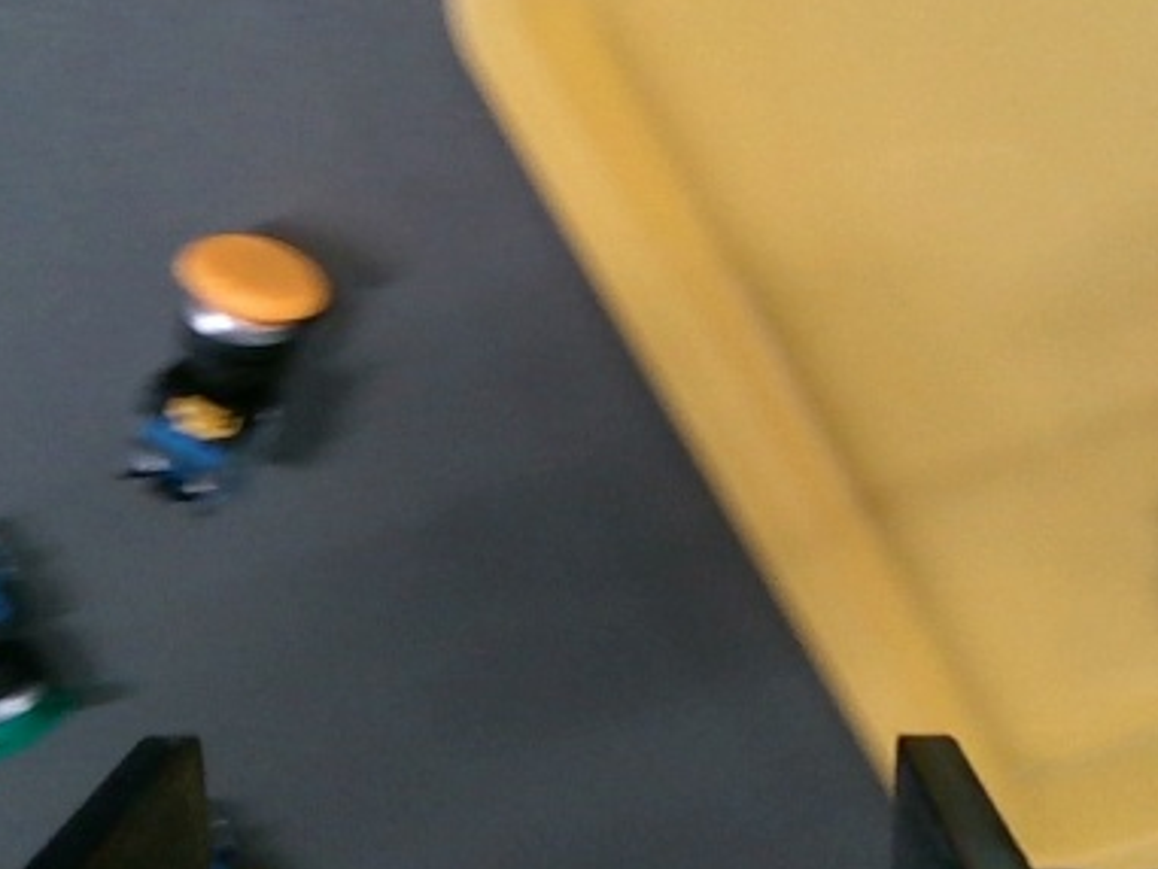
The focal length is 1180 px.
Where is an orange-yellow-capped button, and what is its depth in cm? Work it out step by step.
Position in the image: (247, 274)
Edges: (177, 279), (326, 279)
Size in the image = 326 - 177 = 149 px
Actual size ≈ 4.1 cm
Distance = focal length × actual size / size in the image = 1180 × 4.1 / 149 = 32.5 cm
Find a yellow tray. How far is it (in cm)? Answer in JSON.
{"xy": [1025, 22], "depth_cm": 28.8}
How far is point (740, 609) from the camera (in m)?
0.37
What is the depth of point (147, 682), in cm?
42.5
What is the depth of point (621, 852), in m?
0.42
